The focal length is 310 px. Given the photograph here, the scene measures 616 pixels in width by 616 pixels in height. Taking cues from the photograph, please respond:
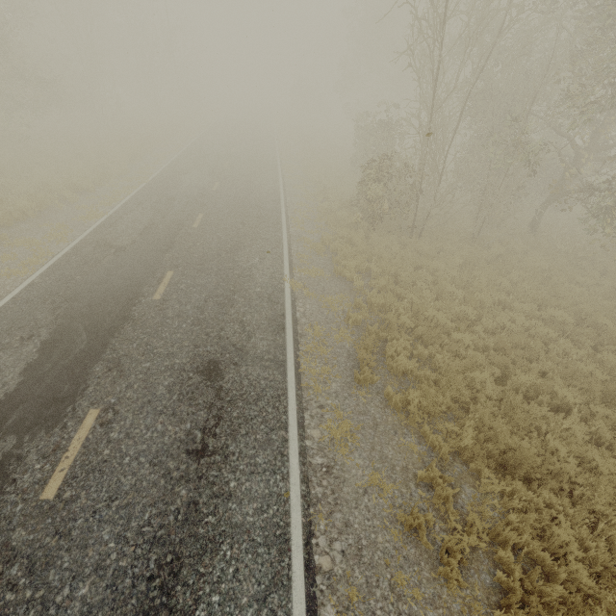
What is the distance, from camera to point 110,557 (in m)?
4.03

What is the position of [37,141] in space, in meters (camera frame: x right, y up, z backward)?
(-17.42, 10.67, -19.80)

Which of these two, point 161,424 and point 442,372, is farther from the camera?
point 442,372

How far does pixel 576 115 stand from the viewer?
11.9m

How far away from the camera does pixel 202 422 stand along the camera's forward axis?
573 cm

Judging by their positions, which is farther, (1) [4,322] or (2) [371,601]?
(1) [4,322]

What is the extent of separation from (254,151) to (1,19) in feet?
53.5

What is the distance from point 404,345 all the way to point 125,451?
21.4 feet

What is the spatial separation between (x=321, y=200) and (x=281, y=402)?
14.2 m

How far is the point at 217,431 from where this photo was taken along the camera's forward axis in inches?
222

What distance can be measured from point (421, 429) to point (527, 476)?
2.11m

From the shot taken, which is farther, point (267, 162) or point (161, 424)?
point (267, 162)

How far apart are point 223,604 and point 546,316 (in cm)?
1136

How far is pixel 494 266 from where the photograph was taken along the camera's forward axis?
41.6ft

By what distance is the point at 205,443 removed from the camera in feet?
17.8

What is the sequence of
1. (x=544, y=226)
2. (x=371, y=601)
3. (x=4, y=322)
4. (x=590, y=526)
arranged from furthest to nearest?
(x=544, y=226), (x=4, y=322), (x=590, y=526), (x=371, y=601)

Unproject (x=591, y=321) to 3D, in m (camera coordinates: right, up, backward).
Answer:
(9.48, -0.47, -10.30)

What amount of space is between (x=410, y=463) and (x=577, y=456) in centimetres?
356

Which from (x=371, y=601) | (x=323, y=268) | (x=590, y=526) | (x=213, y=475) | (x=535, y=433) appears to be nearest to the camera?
(x=371, y=601)

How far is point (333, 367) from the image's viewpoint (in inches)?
294

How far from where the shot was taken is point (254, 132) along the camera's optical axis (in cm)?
3325

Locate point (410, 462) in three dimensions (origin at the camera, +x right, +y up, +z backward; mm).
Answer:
(1941, -2925, -5832)
